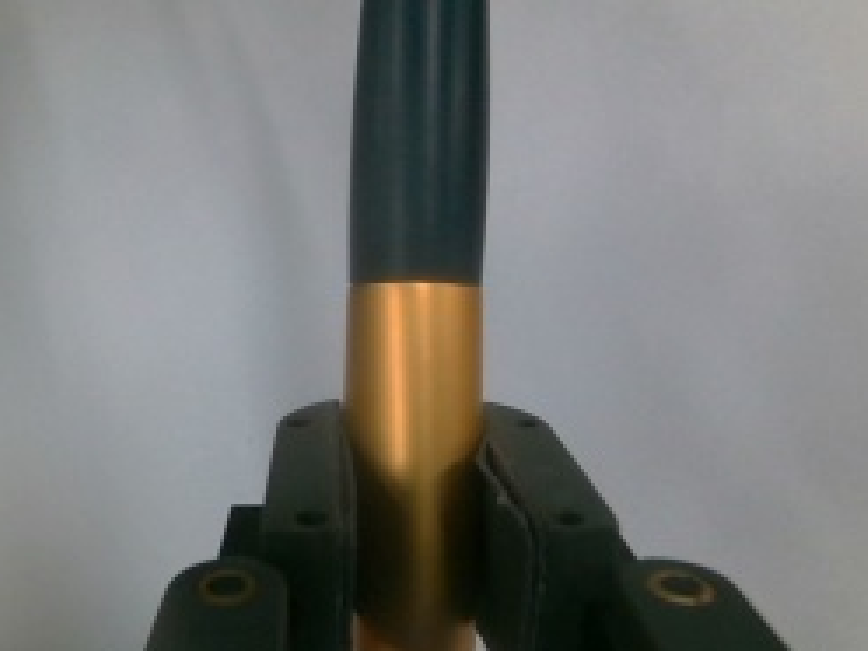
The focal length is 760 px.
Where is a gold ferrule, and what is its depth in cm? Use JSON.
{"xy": [414, 365], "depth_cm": 7.8}
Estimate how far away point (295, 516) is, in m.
0.076
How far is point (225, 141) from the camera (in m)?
0.245
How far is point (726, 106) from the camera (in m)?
0.226
